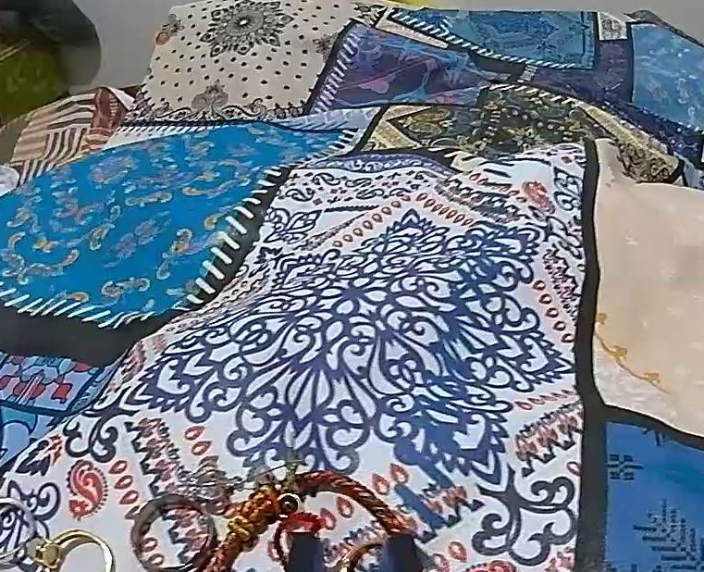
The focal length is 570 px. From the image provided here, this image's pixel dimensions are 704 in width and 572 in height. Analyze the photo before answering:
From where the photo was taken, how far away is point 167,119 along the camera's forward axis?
595 mm

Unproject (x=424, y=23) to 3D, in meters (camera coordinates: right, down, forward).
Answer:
(0.090, -0.338, 0.670)

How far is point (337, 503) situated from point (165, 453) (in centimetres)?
5.1

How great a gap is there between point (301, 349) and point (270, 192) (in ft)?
0.539

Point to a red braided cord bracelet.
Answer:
(323, 496)

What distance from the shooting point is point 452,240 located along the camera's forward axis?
0.695ft

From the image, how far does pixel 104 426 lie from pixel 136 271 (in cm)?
14.9

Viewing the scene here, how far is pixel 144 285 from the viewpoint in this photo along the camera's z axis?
0.919 feet

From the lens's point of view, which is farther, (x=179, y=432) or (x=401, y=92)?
(x=401, y=92)

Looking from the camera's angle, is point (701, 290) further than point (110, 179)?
No

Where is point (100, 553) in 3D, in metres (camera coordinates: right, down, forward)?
(-0.066, 0.067, 0.126)

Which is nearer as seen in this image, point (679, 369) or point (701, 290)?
point (679, 369)

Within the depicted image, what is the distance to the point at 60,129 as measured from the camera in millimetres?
997

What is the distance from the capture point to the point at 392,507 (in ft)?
0.418

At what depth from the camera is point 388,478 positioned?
133 millimetres

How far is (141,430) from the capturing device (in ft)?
0.497

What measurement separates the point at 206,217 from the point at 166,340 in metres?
0.126

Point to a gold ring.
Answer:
(80, 561)

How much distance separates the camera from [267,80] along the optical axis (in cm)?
57.8

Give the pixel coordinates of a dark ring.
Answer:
[172,531]
